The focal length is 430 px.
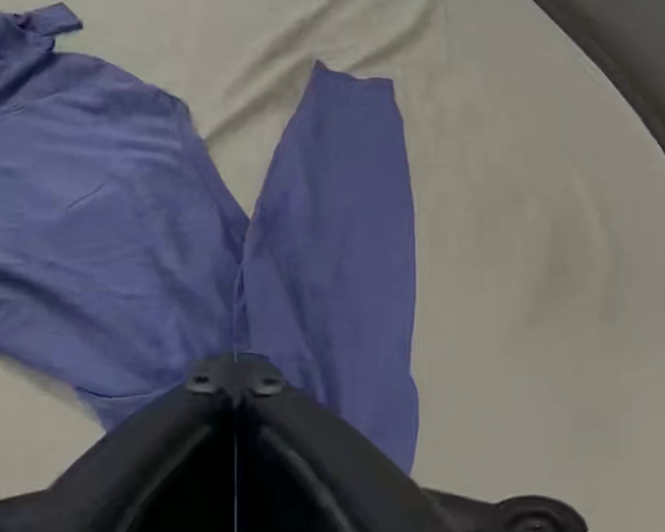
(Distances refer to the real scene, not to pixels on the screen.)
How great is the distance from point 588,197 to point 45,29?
62.6 centimetres

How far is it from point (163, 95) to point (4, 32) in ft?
0.763

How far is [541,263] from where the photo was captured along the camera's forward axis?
0.335 meters

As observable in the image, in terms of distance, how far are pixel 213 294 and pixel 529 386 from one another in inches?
8.76

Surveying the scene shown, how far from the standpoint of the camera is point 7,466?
0.595 feet

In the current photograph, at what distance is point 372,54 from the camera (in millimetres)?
445

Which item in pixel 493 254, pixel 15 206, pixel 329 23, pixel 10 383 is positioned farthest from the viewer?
pixel 329 23

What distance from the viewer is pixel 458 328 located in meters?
0.292

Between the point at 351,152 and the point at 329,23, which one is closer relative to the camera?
the point at 351,152

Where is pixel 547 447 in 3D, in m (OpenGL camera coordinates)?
(0.147, -0.126, -0.260)

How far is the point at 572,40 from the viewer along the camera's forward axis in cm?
60.8

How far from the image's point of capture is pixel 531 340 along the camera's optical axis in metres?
0.298

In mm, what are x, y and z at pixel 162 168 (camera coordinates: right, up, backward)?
(-127, 72, -299)

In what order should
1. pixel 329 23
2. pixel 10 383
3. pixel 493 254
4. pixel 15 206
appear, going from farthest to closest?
pixel 329 23
pixel 493 254
pixel 15 206
pixel 10 383

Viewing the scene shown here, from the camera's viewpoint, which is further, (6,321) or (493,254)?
(493,254)

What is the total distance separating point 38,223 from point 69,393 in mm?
125

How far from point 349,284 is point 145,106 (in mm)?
227

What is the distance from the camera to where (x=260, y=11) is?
45.4 centimetres

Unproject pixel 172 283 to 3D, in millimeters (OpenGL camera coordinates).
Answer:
(-100, -13, -261)

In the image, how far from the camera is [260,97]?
0.369 meters

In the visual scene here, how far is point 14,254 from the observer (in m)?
0.236

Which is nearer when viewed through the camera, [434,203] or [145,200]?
[145,200]

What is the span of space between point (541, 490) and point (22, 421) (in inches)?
12.48
